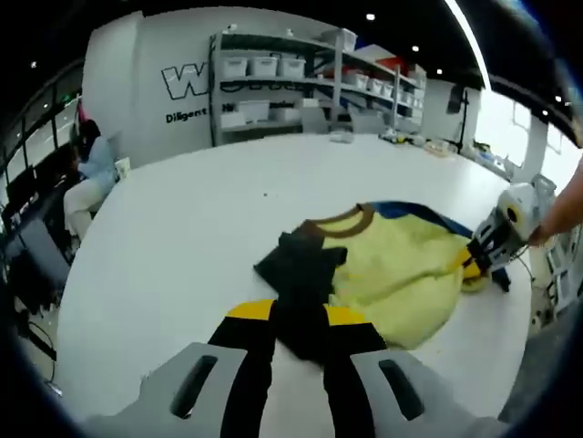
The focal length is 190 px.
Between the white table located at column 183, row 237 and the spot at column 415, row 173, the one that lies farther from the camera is the spot at column 415, row 173.
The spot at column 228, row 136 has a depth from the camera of 2.09 metres.
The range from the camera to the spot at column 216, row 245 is 0.27 metres.
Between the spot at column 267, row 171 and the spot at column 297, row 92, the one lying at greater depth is the spot at column 297, row 92.
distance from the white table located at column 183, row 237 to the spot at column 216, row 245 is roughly 0.07 metres
